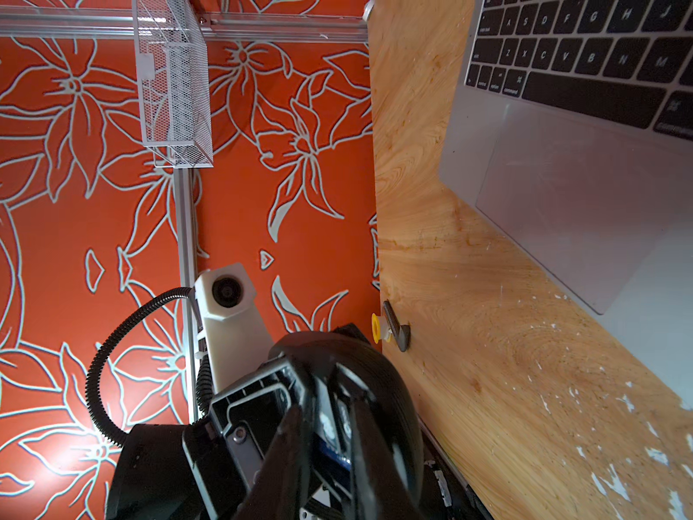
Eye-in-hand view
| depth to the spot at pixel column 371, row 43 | 24.0 in |
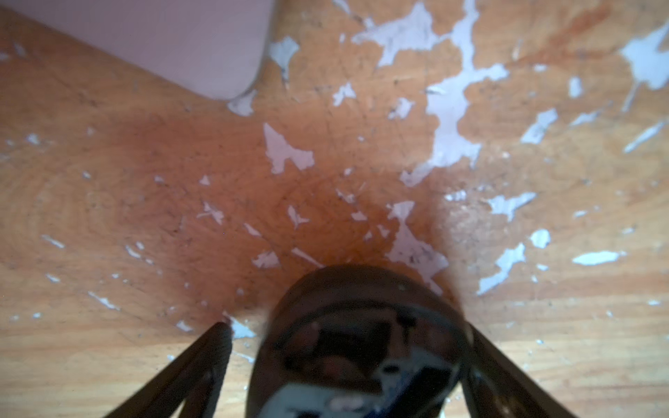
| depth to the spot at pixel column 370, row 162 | 2.8 in |
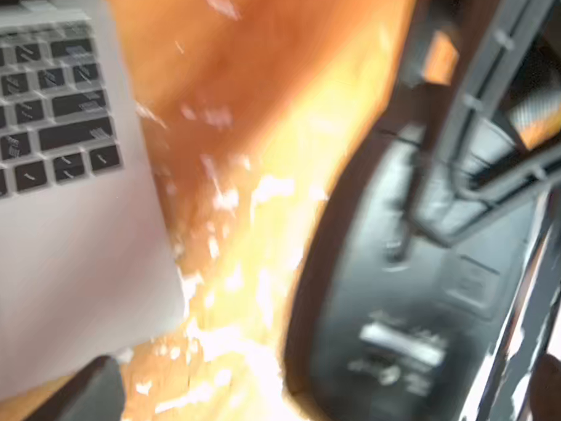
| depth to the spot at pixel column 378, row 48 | 13.5 in |
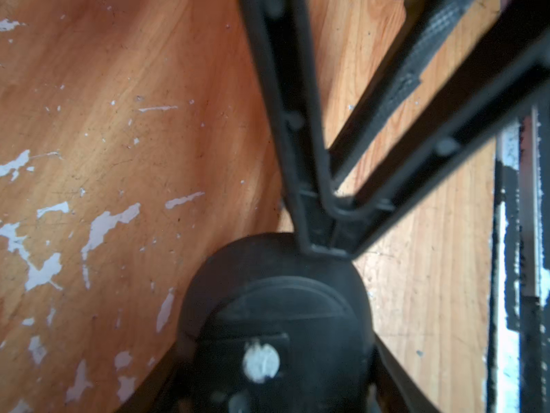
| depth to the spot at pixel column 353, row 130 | 3.1 in |
